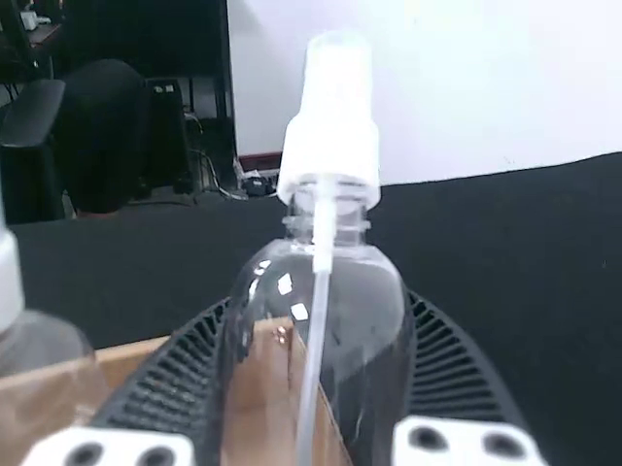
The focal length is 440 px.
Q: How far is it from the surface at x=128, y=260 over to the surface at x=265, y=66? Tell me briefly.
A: About 1292 mm, straight-line.
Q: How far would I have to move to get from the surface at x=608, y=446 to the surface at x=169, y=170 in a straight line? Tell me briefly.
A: 1536 mm or so.
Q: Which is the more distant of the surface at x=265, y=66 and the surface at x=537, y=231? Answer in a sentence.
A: The surface at x=265, y=66 is the farther one.
